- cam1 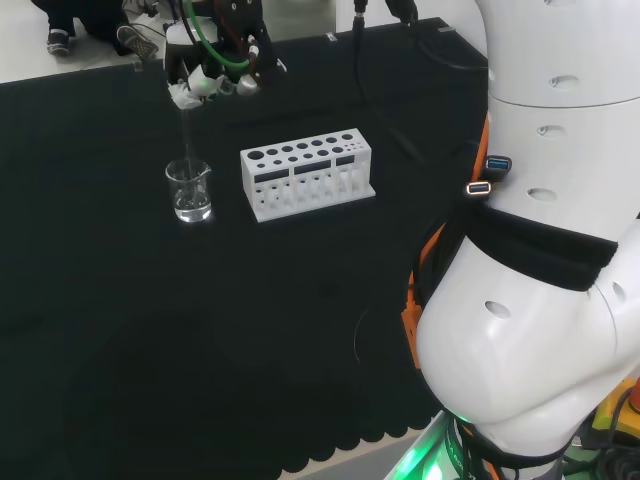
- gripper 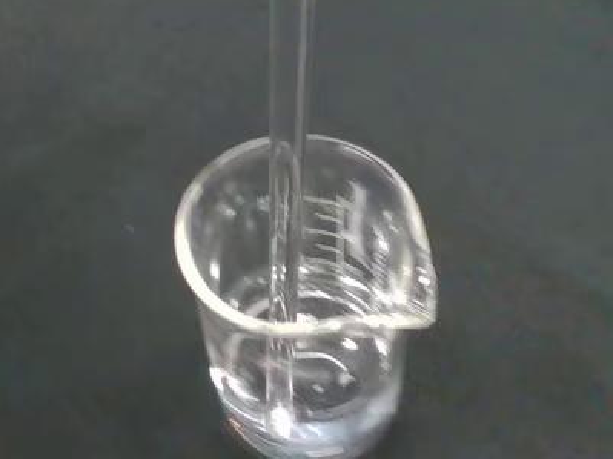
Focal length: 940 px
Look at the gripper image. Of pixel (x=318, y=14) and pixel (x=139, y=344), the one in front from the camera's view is pixel (x=139, y=344).
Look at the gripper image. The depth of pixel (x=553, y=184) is 39.1 cm.
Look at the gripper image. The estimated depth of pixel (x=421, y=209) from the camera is 38.4 cm.
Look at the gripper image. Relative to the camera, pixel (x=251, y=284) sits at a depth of 31.3 cm.
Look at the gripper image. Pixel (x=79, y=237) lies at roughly 37.6 cm from the camera.
